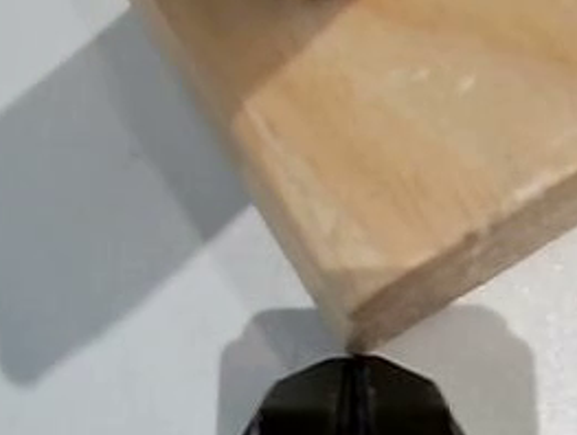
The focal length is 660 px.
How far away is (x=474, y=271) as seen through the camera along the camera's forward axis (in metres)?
0.095

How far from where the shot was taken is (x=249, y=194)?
0.361 ft

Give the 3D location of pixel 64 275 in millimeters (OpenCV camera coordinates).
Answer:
(-35, 10, 108)

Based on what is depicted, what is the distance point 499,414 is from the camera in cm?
9.4

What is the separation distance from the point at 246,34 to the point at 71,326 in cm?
5.1

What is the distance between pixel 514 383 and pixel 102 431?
0.203ft

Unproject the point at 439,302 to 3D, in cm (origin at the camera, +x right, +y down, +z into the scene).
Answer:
(2.3, 1.3, 9.9)

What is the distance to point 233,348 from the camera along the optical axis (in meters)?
0.101

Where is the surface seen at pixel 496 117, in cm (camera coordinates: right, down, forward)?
(2.8, -1.3, 8.9)

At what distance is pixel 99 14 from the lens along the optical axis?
0.127 m

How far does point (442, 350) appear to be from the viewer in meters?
0.100

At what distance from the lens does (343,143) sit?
92 millimetres

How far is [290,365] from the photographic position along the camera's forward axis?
9.8cm

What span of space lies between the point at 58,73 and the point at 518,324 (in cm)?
8.8

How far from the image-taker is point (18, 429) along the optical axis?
0.101 meters

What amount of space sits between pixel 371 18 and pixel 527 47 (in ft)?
0.071

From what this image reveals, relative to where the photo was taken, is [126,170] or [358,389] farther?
[126,170]

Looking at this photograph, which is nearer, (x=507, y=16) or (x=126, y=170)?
(x=507, y=16)

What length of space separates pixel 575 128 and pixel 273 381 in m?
0.054

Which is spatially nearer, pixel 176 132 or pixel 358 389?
pixel 358 389
